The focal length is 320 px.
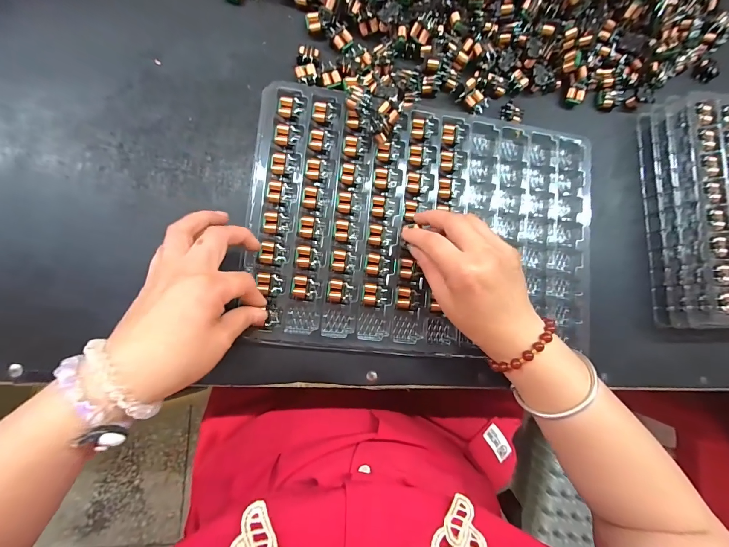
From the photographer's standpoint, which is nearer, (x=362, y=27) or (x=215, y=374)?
(x=215, y=374)

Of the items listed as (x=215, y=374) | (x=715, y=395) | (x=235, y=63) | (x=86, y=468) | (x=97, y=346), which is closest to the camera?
(x=97, y=346)

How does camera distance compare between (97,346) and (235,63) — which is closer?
(97,346)

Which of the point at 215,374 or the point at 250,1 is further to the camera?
the point at 250,1

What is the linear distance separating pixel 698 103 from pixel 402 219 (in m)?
0.338

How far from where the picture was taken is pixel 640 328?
359 mm

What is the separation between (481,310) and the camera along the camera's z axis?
24.0 centimetres

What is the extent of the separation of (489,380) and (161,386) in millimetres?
272

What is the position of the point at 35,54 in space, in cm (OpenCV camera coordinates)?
(-29.7, -19.7, 29.0)

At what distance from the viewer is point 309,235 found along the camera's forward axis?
0.974ft

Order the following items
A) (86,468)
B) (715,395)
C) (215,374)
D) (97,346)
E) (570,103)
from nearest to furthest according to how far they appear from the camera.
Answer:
(97,346), (215,374), (570,103), (715,395), (86,468)

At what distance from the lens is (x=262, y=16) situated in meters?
0.321

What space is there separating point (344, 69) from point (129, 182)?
0.736ft

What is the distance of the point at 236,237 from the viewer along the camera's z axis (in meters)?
0.250

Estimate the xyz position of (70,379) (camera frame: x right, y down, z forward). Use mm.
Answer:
(-164, 59, 179)

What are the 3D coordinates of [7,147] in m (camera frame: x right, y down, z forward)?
(-0.308, -0.108, 0.277)

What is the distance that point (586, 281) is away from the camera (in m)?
0.328

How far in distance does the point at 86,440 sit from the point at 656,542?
369 mm

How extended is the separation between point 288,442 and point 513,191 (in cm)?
34.4

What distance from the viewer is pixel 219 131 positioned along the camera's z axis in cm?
30.5

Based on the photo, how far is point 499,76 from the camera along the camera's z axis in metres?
0.342

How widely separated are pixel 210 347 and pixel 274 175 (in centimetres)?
16.3

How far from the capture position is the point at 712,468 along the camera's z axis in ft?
2.308
